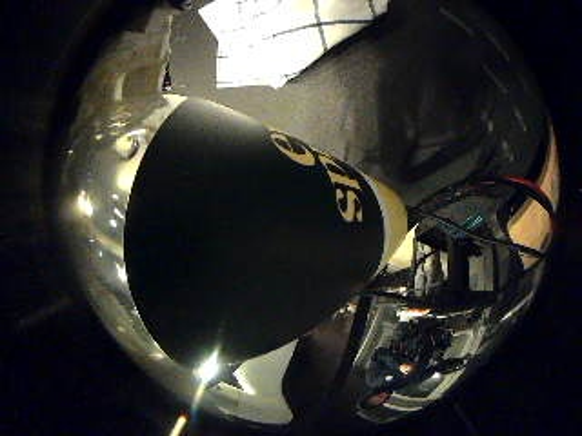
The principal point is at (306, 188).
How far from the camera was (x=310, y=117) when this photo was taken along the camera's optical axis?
20.5 cm

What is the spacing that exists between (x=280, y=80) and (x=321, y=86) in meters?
0.056

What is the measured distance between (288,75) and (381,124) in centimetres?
13.9

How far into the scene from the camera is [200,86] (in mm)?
261

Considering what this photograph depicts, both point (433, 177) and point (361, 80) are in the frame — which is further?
point (433, 177)

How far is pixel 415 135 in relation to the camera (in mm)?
146

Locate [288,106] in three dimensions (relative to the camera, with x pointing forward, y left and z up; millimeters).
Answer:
(209, 37, 129)

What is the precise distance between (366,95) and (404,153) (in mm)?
96

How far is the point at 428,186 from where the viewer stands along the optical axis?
17.4 cm

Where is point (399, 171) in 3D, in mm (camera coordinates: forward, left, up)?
(189, -139, 18)

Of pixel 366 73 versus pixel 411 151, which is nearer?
pixel 366 73

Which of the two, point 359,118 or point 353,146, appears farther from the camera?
point 353,146

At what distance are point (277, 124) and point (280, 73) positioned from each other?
103mm

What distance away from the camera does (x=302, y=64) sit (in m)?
0.131

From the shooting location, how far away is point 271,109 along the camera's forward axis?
8.90 inches

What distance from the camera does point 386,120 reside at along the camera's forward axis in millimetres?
156

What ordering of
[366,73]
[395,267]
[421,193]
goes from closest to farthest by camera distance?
[366,73], [421,193], [395,267]

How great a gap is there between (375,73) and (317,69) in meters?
0.078

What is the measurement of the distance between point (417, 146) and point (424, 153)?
0.052 feet

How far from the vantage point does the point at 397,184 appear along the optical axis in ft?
0.668

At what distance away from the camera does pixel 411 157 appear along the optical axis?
16.6 cm

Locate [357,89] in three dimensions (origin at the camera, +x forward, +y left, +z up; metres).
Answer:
(0.149, -0.061, 0.120)

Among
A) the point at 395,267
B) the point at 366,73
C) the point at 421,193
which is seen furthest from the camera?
the point at 395,267
